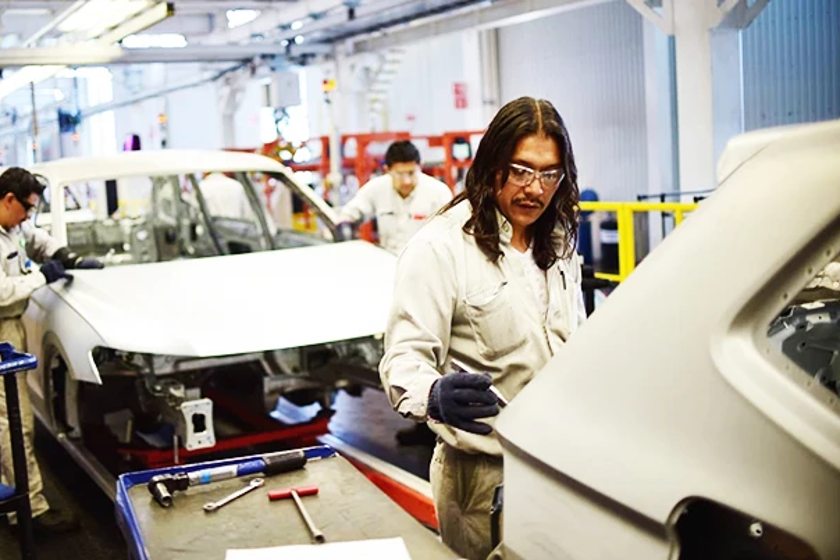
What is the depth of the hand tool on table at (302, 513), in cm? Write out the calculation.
Endpoints: (267, 493), (318, 493)
True span ≈ 11.8 cm
Apparent span = 318 − 267 = 51 px
Focal length ≈ 1050 px
Distance from the camera = focal length × true span / apparent span = 1050 × 11.8 / 51 = 242.9 cm
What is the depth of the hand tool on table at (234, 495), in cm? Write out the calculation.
Endpoints: (203, 511), (264, 479)
True span ≈ 16.1 cm
Apparent span = √((264 − 203)² + (511 − 479)²) = 69 px
Distance from the camera = focal length × true span / apparent span = 1050 × 16.1 / 69 = 245.0 cm
